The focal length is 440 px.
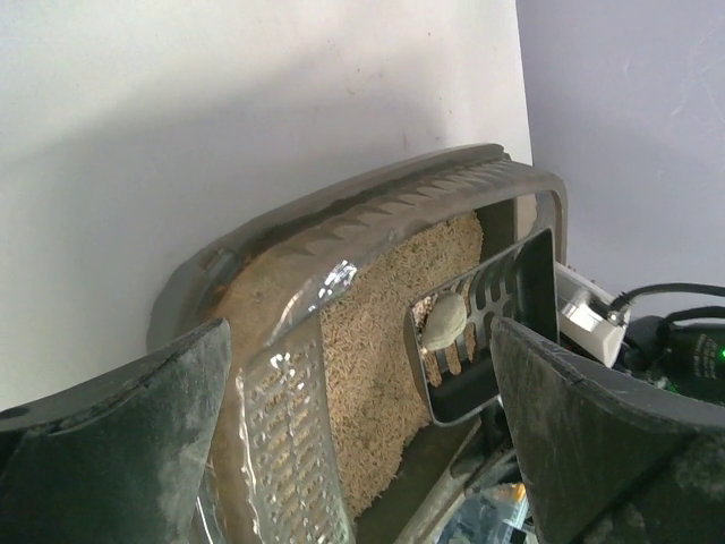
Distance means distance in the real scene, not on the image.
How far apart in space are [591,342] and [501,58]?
1.159ft

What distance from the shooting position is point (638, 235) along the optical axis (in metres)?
0.731

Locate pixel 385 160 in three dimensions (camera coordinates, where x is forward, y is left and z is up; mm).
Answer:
(339, -15, 86)

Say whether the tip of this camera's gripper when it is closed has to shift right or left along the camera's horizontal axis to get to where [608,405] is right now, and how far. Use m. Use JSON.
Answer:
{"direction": "right", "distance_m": 0.045}

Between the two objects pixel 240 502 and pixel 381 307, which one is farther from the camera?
pixel 381 307

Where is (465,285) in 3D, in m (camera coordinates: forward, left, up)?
(0.251, -0.056, -0.007)

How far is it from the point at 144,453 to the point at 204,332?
4.2 centimetres

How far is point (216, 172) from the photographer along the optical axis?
22.4 cm

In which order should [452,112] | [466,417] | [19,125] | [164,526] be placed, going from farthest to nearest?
1. [452,112]
2. [466,417]
3. [19,125]
4. [164,526]

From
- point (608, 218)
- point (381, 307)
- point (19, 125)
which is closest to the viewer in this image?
point (19, 125)

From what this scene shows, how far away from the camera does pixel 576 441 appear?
0.294 ft

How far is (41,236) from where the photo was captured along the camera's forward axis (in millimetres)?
166

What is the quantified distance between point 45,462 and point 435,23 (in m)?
0.405

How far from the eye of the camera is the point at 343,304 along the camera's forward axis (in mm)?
302

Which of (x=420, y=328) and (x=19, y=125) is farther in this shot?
(x=420, y=328)

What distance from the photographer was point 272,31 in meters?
0.239

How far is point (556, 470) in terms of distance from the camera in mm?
99

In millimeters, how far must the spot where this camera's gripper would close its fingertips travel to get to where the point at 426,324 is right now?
104

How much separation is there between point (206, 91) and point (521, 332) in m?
0.183

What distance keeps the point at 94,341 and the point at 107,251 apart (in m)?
0.039

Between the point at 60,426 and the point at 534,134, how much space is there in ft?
2.436

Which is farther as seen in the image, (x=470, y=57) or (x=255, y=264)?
(x=470, y=57)

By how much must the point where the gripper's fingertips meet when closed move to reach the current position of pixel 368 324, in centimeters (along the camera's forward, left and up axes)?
(17.9, -0.4, -2.0)

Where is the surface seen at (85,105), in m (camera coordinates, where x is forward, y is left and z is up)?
(0.172, 0.111, 0.066)

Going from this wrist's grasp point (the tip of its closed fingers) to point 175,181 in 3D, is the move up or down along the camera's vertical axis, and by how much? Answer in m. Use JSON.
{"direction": "up", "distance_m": 0.061}

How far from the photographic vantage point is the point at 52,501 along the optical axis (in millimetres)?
65

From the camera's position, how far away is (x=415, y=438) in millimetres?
407
